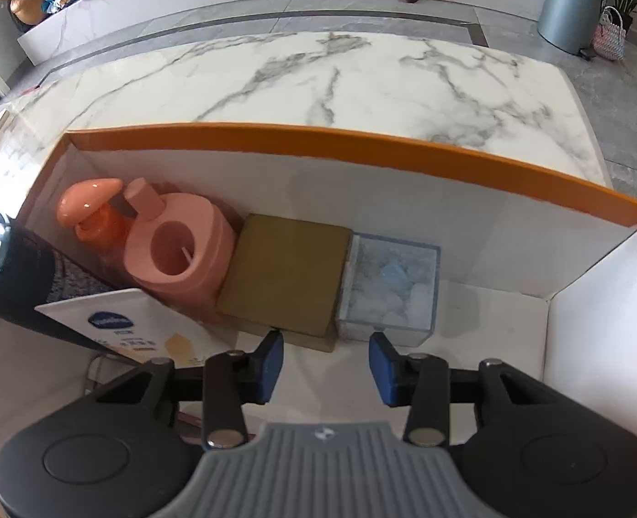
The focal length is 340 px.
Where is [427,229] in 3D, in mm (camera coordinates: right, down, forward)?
(52, -14, 156)

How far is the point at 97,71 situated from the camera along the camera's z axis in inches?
14.25

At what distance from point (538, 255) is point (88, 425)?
0.189m

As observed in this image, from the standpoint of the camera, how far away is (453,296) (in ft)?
0.618

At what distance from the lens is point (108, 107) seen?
0.315 m

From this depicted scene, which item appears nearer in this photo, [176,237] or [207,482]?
[207,482]

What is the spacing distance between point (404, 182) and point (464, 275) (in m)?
0.080

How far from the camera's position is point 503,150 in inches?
9.17

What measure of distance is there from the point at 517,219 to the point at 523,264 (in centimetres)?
3.9

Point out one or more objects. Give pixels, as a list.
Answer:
- clear case (392, 291)
- orange box (424, 145)

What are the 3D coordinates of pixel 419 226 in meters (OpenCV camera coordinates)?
(0.047, -0.015, 0.155)

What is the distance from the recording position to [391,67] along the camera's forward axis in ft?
0.922

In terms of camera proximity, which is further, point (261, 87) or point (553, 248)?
point (261, 87)

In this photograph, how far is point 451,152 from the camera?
11.2cm

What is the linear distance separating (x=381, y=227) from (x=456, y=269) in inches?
2.10

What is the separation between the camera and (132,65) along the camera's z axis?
348 mm

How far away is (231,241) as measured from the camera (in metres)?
0.169

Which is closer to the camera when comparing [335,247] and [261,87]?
[335,247]
